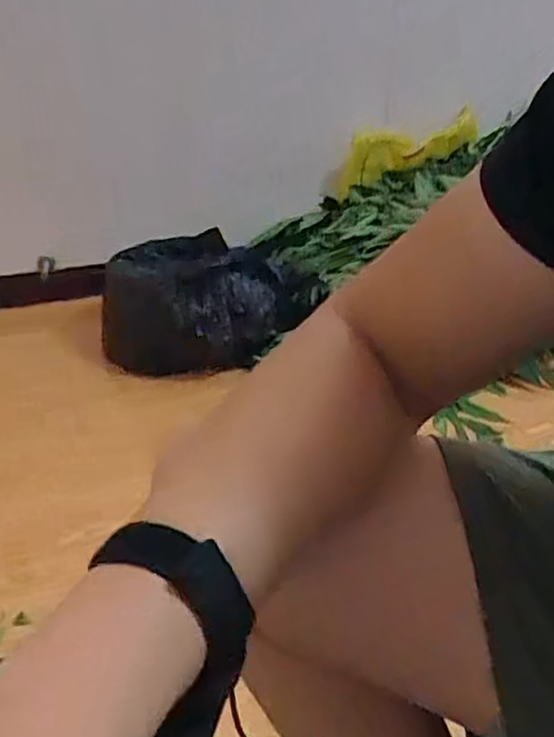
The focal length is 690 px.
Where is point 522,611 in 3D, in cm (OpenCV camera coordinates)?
(14.0, 13.8, 39.3)

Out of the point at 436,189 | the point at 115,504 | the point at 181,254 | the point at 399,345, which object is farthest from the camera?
the point at 436,189

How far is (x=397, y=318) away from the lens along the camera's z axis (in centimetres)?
36.8

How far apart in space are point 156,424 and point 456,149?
1.075 meters

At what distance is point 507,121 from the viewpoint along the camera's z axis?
1.917 metres

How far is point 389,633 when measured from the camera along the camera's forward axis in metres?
0.392

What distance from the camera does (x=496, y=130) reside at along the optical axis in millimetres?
1948

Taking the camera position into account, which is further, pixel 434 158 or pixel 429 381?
pixel 434 158

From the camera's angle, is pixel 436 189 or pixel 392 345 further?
pixel 436 189

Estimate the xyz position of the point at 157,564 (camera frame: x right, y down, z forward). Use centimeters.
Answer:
(-4.5, 7.4, 26.5)

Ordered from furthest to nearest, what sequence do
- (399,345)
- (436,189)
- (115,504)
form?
(436,189) → (115,504) → (399,345)

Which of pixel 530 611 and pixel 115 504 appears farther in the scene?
pixel 115 504

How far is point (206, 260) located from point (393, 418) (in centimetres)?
103.9

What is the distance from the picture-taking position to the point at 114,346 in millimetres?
1317

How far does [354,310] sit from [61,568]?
745 mm

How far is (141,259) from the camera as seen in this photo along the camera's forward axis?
134.5cm

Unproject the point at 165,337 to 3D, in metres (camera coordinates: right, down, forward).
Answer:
(-0.216, -0.061, 1.337)

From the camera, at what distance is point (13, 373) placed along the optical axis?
1.299m

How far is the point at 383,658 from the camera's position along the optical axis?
0.394 meters

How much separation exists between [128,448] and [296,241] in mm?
678

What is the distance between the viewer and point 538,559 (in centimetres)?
39.3

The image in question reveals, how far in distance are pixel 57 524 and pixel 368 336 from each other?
0.966 m

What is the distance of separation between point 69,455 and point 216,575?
3.386 ft
